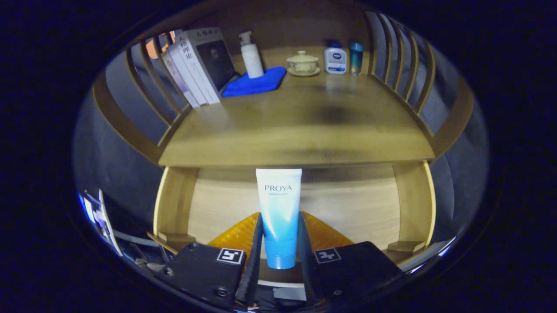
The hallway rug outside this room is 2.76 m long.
Input: Tell which is farther away: the wooden countertop at (300,130) or the saucer at (304,74). Answer in a sentence.
Output: Between the saucer at (304,74) and the wooden countertop at (300,130), the one that lies farther from the camera is the saucer.
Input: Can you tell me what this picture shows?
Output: A robot gripper holds a white and blue tube in front of a wooden desk with books, bottles, a lidded cup and a blue cloth on it.
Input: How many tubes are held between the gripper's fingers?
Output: There is one tube.
Input: For this image, determine the depth of the pulled-out wooden drawer at (357,204). Answer in a sentence.
Output: Relative to the camera, the pulled-out wooden drawer at (357,204) sits at a depth of 0.225m.
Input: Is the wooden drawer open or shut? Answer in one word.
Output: Open
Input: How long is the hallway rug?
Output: 2.76 m
